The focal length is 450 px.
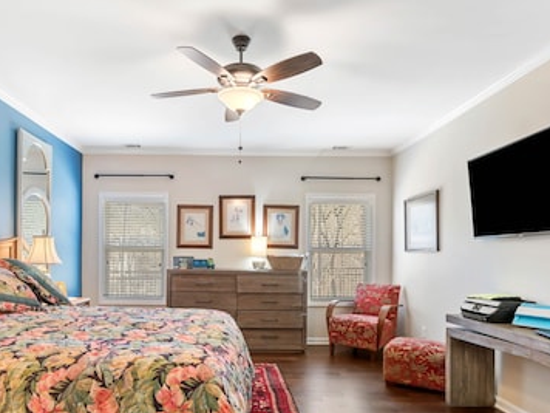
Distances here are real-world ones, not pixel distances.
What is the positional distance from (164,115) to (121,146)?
4.98ft

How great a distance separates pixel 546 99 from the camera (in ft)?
10.6

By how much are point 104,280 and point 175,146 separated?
2.02 meters

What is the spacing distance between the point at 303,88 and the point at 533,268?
2.19 m

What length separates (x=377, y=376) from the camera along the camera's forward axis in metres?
4.34

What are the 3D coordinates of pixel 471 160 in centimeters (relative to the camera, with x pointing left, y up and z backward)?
(-162, 37, -390)

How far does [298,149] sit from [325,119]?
4.13 ft

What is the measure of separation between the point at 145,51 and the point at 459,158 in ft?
9.73

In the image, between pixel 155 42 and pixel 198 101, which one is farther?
pixel 198 101

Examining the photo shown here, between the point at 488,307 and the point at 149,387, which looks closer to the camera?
the point at 149,387

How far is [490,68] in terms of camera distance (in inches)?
138

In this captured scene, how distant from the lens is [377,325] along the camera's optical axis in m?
5.06

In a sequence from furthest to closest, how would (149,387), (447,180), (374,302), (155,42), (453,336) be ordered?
(374,302)
(447,180)
(453,336)
(155,42)
(149,387)

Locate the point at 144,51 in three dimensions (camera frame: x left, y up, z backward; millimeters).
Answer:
(897, 1041, -3076)

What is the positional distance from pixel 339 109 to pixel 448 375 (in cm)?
251

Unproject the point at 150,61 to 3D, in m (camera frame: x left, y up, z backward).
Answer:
(0.90, 1.03, -3.22)

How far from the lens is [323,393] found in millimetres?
3736

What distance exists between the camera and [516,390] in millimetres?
3370

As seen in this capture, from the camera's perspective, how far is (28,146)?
166 inches

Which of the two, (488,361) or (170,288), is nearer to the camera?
(488,361)

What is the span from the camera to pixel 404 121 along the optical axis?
15.8 ft

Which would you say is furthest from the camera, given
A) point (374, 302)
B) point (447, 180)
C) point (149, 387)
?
point (374, 302)

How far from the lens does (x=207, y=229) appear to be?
5898 millimetres
